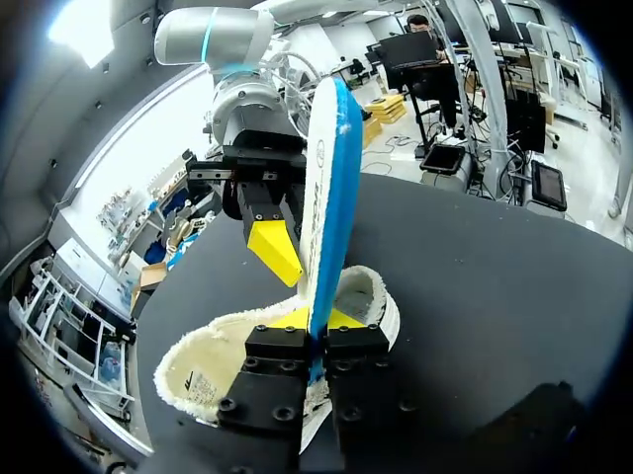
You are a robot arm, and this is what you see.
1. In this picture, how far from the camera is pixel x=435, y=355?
In camera coordinates, pixel x=435, y=355 has a depth of 129 mm.
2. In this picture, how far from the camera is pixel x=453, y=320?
In camera coordinates, pixel x=453, y=320 has a depth of 140 mm.
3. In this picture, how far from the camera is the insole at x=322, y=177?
In camera coordinates, the insole at x=322, y=177 has a depth of 68 mm.
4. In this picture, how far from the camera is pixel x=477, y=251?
In camera coordinates, pixel x=477, y=251 has a depth of 165 mm.
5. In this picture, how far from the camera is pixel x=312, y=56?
In camera coordinates, pixel x=312, y=56 has a depth of 4072 mm.
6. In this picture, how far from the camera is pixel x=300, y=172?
In camera coordinates, pixel x=300, y=172 has a depth of 174 mm.
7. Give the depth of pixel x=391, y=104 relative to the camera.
The distance between the camera and pixel x=391, y=104 comes out to 2153 mm.
